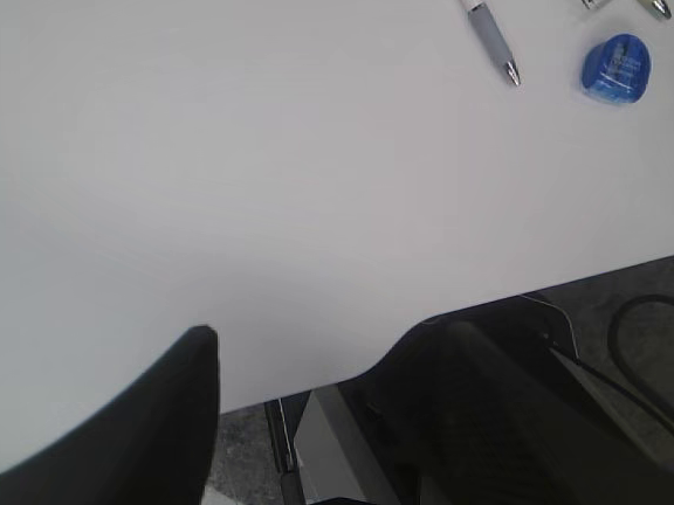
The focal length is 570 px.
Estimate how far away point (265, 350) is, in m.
0.345
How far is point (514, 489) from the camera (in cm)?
8.1
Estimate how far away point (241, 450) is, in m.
1.096
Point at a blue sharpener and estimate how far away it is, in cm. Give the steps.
Position in the image: (617, 69)
Edges: (608, 100), (625, 34)
Size in pixels = sqrt((625 - 608)^2 + (100 - 34)^2) = 68 px
True size ≈ 4.2 cm
Depth = focal length * true size / size in pixels = 570 * 4.2 / 68 = 35.2 cm
